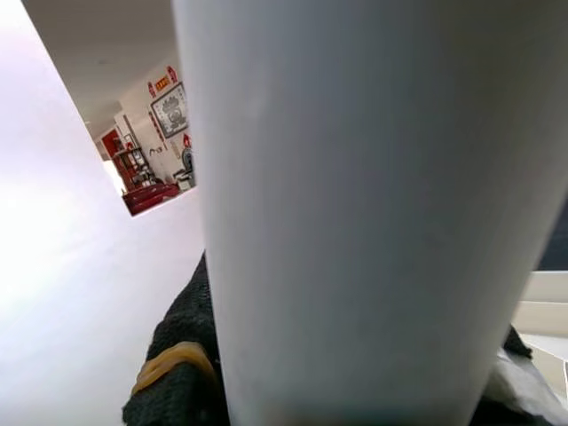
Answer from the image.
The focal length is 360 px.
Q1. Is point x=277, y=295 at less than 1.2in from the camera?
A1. No.

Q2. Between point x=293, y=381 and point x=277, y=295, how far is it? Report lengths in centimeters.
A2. 1.7cm.

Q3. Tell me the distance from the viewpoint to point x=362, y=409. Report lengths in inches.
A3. 2.4in.

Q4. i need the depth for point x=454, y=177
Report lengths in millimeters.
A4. 48mm.

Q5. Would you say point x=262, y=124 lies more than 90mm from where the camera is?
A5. No.

